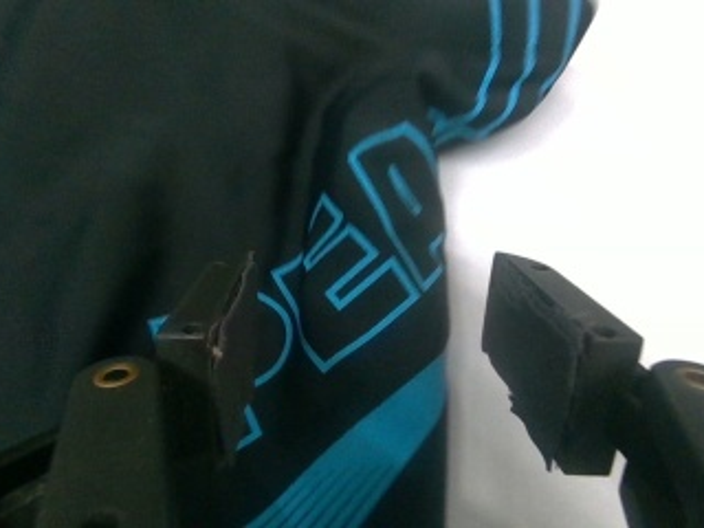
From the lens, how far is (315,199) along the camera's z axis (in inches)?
6.07

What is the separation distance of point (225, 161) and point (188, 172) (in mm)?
13

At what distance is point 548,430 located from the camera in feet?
0.256

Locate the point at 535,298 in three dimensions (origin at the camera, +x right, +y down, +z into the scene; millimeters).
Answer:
(31, 6, 83)

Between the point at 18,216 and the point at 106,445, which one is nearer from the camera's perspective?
the point at 106,445

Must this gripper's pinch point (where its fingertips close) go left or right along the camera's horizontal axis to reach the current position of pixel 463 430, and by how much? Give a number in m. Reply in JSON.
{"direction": "right", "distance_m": 0.024}

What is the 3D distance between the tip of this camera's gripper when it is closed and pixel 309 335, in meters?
0.024

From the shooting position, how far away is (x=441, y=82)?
6.08 inches

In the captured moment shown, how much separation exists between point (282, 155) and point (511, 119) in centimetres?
7.8

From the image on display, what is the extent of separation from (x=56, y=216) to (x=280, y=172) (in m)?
0.079

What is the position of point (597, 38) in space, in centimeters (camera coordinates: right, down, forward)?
(9.2, -8.5, 18.4)

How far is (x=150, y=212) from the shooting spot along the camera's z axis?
0.157 metres

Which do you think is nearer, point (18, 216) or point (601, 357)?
point (601, 357)

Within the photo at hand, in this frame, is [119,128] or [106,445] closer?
[106,445]

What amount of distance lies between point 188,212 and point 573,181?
125mm

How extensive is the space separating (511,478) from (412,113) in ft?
0.349

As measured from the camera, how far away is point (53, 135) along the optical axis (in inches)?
6.66

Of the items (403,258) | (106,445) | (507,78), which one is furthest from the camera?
(507,78)

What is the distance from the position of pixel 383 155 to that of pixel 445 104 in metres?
0.034

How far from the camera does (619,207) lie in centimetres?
15.0

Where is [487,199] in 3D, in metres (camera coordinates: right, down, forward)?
(0.042, -0.020, 0.153)

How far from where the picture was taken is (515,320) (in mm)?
89

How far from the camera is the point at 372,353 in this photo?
0.382 feet

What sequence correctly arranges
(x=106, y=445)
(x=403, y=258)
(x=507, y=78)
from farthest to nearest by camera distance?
(x=507, y=78) > (x=403, y=258) > (x=106, y=445)

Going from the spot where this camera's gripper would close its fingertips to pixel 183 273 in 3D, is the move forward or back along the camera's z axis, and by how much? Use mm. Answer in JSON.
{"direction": "forward", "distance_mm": 38}

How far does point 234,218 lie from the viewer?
0.156 metres

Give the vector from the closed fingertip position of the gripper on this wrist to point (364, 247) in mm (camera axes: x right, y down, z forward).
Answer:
(1, -11, 19)
